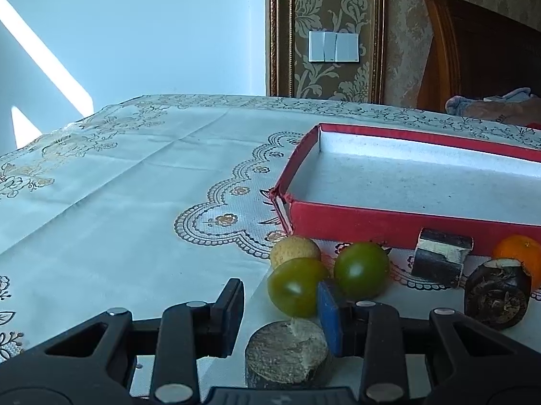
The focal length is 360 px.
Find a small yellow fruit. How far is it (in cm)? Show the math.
Position in the image: (293, 246)
Opposite edges: (269, 254), (317, 245)
Apparent size = √((317 - 269)² + (254 - 245)²) = 49 px
True size ≈ 3.0 cm
Distance from the camera = focal length · true size / apparent size = 360 · 3.0 / 49 = 22.0 cm
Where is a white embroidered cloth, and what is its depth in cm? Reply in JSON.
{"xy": [138, 207], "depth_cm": 30.2}
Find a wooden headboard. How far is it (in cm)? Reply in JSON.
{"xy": [483, 53], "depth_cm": 121.3}
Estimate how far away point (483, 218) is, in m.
0.28
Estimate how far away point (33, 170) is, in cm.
38.3
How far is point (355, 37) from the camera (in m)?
0.99
